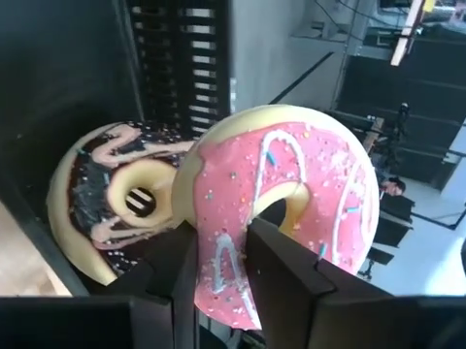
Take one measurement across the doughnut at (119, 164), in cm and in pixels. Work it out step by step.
True size ≈ 6.8 cm
Edges: (92, 279), (131, 122)
Size in pixels = √((131 - 92)² + (279 - 122)²) = 162 px
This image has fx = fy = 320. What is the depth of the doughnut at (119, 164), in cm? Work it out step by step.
Distance = focal length × true size / size in pixels = 320 × 6.8 / 162 = 13.4 cm
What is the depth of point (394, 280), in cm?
364.0
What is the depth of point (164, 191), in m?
0.145
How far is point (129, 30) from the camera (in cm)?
15.7
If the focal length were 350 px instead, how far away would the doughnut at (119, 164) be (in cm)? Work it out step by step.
Distance = focal length × true size / size in pixels = 350 × 6.8 / 162 = 14.7 cm
